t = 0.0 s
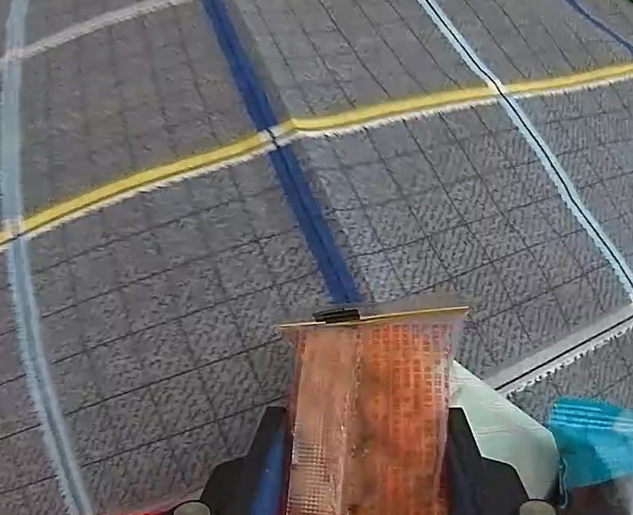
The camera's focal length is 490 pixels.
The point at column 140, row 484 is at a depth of 0.127 m.
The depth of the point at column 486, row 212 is 0.170 m.
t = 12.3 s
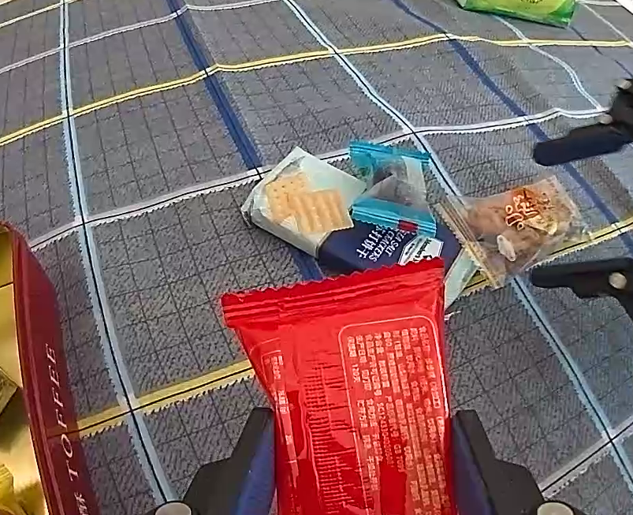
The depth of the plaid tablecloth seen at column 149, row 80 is 0.330 m.
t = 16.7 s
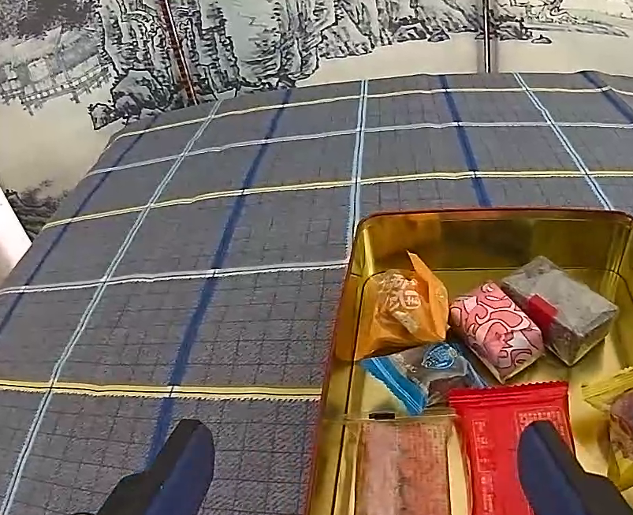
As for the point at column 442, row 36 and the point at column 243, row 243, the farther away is the point at column 442, row 36.
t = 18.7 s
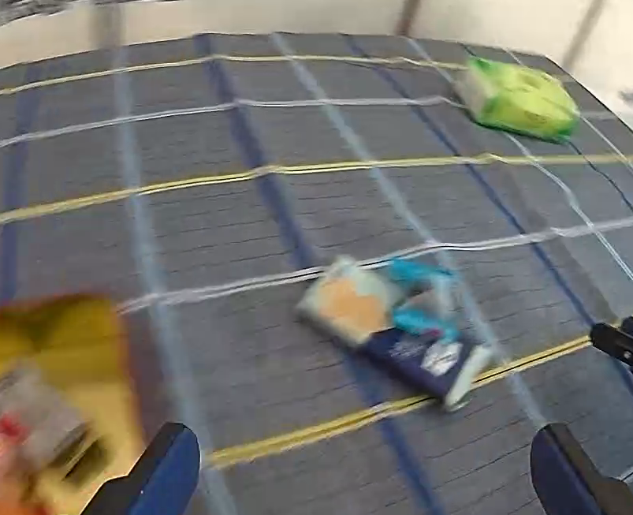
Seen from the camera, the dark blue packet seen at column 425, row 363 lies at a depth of 0.283 m.
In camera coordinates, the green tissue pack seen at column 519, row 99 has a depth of 0.510 m.
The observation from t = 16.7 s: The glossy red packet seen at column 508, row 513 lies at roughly 0.171 m from the camera.
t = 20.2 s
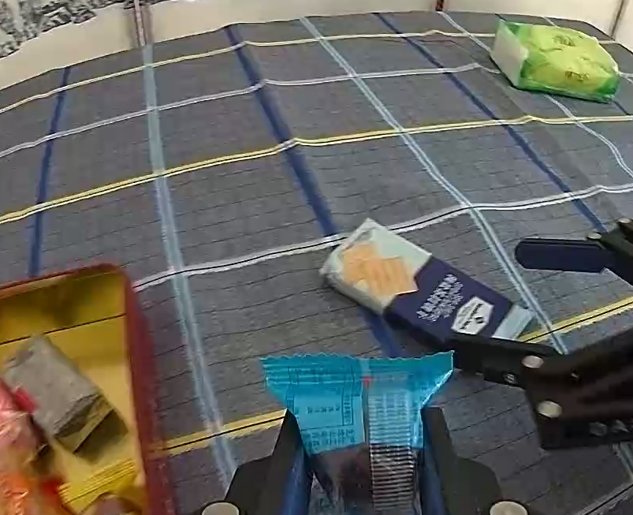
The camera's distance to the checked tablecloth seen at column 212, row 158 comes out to 0.385 m.
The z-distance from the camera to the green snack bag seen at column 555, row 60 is 0.459 m.
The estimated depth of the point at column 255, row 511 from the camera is 0.074 m.
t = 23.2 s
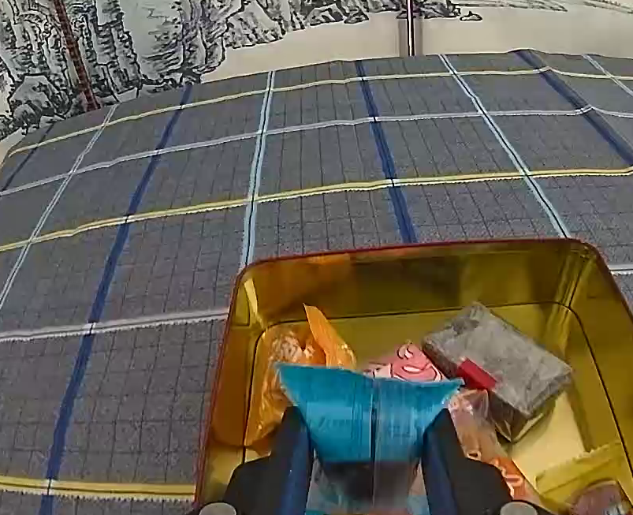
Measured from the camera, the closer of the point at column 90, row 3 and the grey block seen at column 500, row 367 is the grey block seen at column 500, row 367.
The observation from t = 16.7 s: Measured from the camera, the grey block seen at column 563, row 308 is 0.237 m away.
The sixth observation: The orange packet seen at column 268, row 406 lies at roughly 0.207 m from the camera.
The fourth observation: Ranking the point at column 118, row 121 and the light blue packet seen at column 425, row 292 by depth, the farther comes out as the point at column 118, row 121.
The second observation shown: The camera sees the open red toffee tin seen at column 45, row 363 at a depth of 0.175 m.
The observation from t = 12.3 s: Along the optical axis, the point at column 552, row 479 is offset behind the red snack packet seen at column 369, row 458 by 0.082 m.
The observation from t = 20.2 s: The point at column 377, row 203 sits 0.351 m from the camera.
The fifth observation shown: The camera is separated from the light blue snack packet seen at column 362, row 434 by 0.097 m.
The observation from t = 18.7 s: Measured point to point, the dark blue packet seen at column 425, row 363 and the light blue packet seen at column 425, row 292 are 0.044 m apart.
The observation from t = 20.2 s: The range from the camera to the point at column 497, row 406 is 0.245 m.
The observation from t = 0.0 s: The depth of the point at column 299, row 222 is 0.164 m.
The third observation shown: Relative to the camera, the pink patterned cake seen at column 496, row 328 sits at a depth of 0.238 m.
